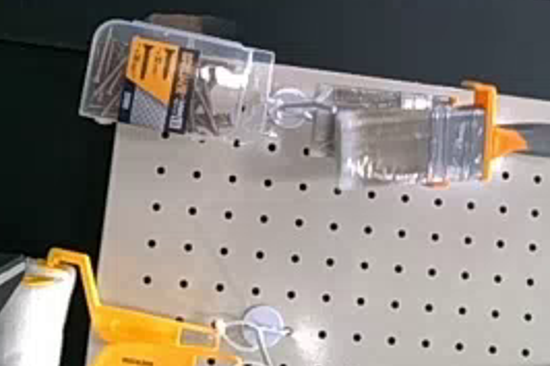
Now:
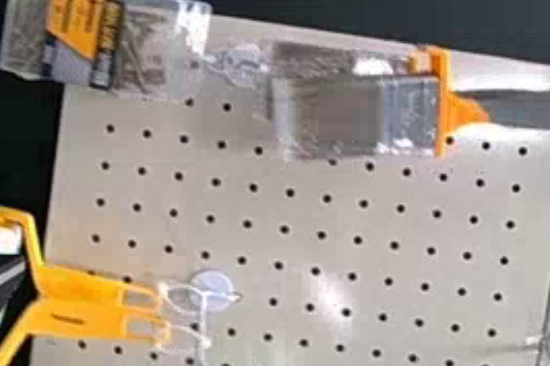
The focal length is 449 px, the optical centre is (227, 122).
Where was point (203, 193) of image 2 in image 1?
[252, 230]
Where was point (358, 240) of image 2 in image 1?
[399, 269]
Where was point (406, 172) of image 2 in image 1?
[438, 202]
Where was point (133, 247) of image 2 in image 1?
[184, 287]
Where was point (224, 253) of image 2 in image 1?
[274, 288]
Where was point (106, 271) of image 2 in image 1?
[159, 312]
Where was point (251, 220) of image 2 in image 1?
[298, 254]
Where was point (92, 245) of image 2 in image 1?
[143, 286]
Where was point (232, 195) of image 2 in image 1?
[280, 231]
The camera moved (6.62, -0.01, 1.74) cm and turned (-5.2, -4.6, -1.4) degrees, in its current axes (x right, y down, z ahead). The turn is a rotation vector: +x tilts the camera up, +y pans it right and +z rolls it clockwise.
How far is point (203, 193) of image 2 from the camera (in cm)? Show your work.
In image 1: (252, 230)
Lens distortion: small
Without the rotation = (252, 230) rotated by (5.2, 4.6, 1.4) degrees = (286, 189)
Shift in x = 286 - 203 = 83 px
Pixels from centre = 286 - 227 = 59 px
Depth = (focal length × move right - pixels from centre × move ahead) / shift = (449 × 6.62 - 59 × 1.74) / 83 = (2972.38 - 102.66) / 83 = 2869.72 / 83 = 34.6 cm
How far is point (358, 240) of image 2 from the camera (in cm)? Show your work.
In image 1: (399, 269)
Lens distortion: small
Without the rotation = (399, 269) rotated by (5.2, 4.6, 1.4) degrees = (433, 234)
Shift in x = 433 - 358 = 75 px
Pixels from centre = 433 - 227 = 206 px
Depth = (focal length × move right - pixels from centre × move ahead) / shift = (449 × 6.62 - 206 × 1.74) / 75 = (2972.38 - 358.44) / 75 = 2613.94 / 75 = 34.9 cm
